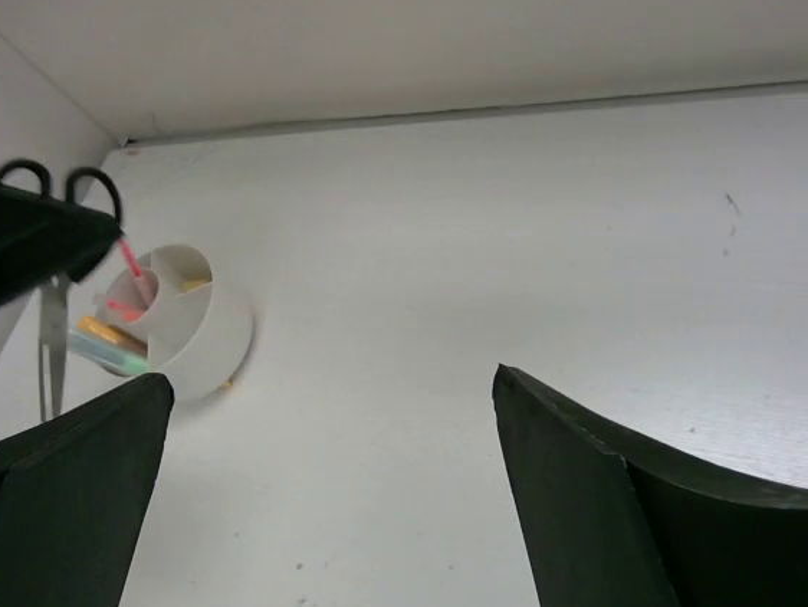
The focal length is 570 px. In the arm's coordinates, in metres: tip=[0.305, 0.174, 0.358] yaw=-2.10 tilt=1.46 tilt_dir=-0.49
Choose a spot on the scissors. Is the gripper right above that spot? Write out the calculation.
Scissors: pixel (52, 320)
Going straight down, the gripper lands at: (524, 569)
Gap right in the picture ≈ -0.214 m
Gap up in the picture ≈ 0.114 m
Picture right, in the arm's axes = (cos(yaw), sin(yaw)) = (cos(-2.10), sin(-2.10)) = (-0.505, -0.863)
Picture up, in the arm's axes = (-sin(yaw), cos(yaw)) = (0.863, -0.505)
Move = gap right × picture right + gap up × picture up = -0.214 × (-0.505, -0.863) + 0.114 × (0.863, -0.505) = (0.206, 0.127) m
New position = tip + move = (0.305, 0.174) + (0.206, 0.127) = (0.511, 0.301) m
Distance to move = √(0.206² + 0.127²) = 0.242 m
Lined up (within 0.02 m)? 0.242 ≥ 0.02, so no
